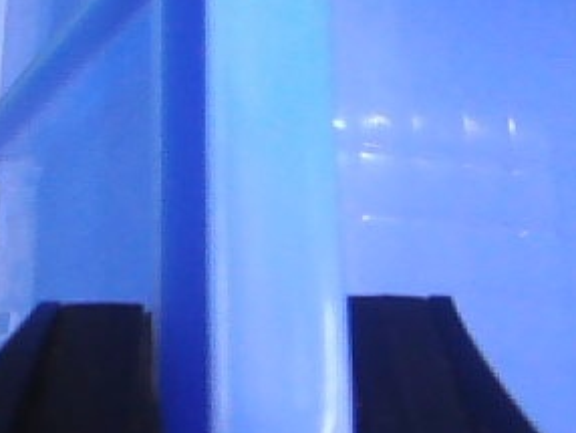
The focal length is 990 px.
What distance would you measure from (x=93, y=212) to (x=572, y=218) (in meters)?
0.210

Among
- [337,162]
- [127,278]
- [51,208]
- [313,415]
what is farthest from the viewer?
[337,162]

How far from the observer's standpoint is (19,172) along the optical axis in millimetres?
222

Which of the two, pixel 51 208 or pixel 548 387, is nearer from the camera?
pixel 51 208

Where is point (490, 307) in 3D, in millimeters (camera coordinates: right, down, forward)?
(62, 28, 316)

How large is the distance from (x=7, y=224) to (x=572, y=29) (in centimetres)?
22.2

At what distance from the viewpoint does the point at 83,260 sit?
0.172m

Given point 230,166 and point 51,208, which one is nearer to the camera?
point 230,166

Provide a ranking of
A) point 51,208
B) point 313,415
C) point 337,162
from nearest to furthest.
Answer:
point 313,415 → point 51,208 → point 337,162

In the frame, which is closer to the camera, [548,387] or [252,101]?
[252,101]

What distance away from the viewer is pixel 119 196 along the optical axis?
0.526 feet

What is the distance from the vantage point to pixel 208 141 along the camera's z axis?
0.337 ft

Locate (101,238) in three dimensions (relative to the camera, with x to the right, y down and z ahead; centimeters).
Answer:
(-3.1, 0.4, 16.6)

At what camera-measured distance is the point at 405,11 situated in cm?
32.6

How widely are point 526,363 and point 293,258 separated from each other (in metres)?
0.238

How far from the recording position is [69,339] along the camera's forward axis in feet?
0.335

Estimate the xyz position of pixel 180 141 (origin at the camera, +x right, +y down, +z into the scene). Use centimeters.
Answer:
(-1.2, -0.8, 11.0)

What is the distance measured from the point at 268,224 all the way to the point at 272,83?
1.6cm

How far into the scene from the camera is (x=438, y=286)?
0.301m

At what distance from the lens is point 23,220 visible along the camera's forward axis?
21.1cm

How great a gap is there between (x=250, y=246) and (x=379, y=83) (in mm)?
229

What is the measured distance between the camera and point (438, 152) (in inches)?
12.55
